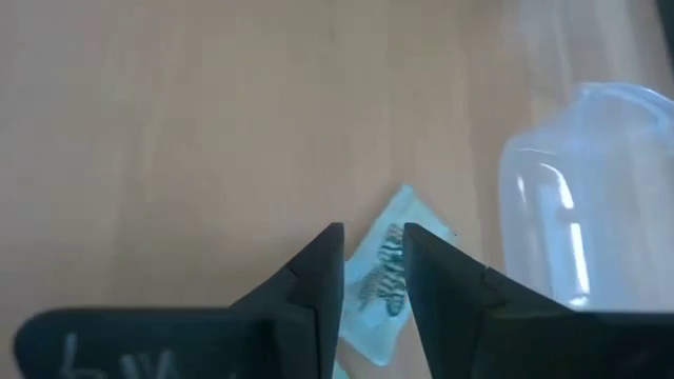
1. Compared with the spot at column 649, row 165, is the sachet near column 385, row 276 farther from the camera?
no
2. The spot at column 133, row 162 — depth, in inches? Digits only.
4.0
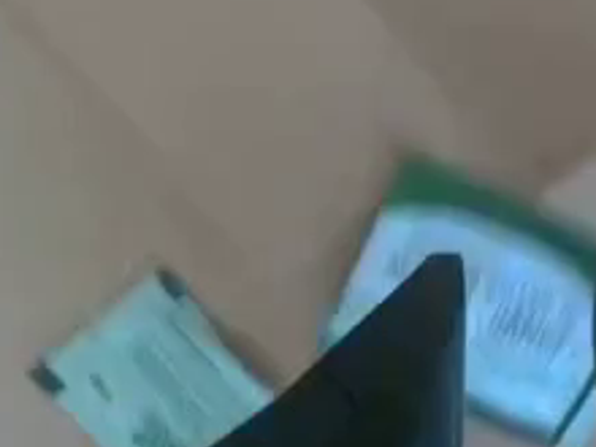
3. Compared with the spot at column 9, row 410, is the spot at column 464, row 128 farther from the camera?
no
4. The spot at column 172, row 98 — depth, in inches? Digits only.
6.0
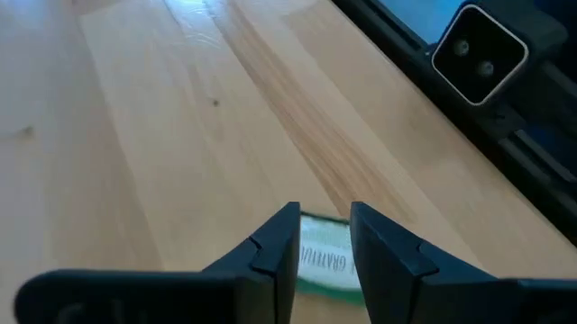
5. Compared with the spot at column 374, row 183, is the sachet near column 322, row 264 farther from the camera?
no
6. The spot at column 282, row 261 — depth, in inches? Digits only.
2.7
